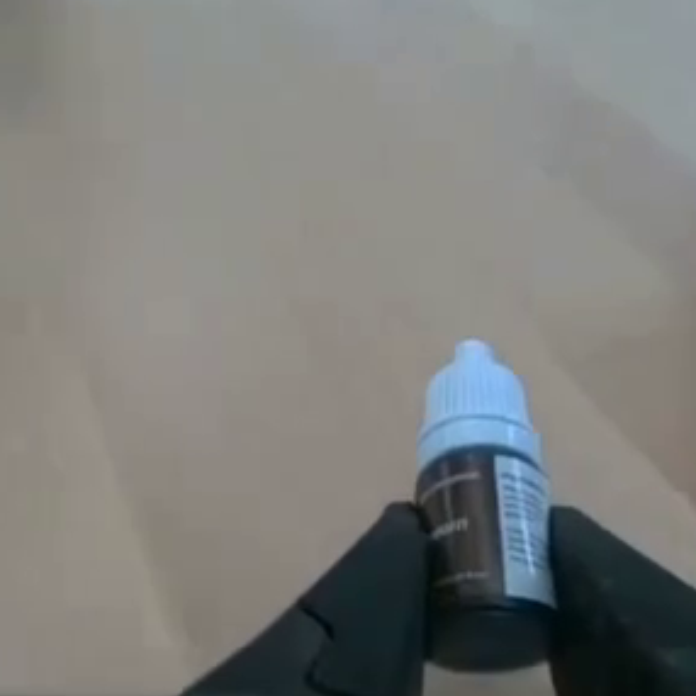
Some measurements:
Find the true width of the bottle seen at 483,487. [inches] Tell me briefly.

The width of the bottle seen at 483,487 is 0.7 in.

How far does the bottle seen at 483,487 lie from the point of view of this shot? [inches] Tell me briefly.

Looking through the camera, the bottle seen at 483,487 is about 3.9 in away.

